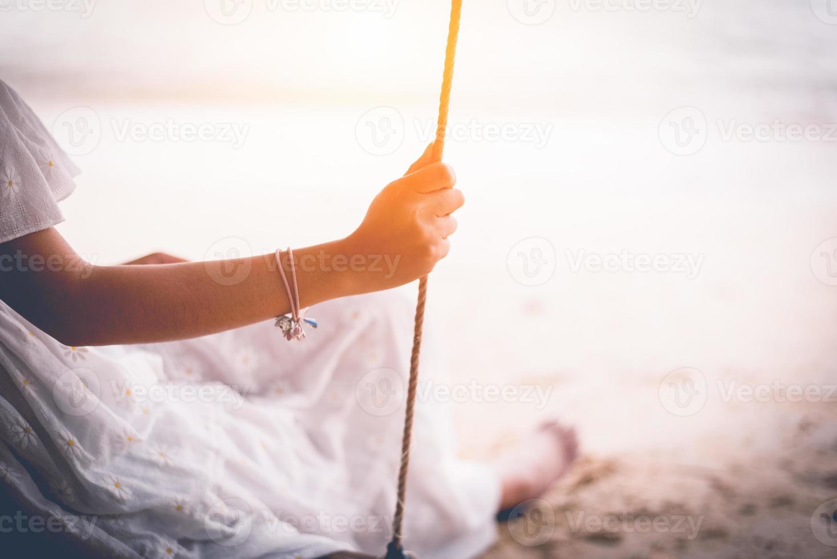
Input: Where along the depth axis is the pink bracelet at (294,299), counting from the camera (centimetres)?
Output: 61.0 centimetres
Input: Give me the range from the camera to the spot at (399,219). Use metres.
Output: 0.606 metres
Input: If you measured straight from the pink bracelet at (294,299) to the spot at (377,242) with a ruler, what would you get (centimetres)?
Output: 7.6 centimetres
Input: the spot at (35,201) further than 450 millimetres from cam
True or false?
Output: true
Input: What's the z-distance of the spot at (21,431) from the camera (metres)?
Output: 0.632 metres
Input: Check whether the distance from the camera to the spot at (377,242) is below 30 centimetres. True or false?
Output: false
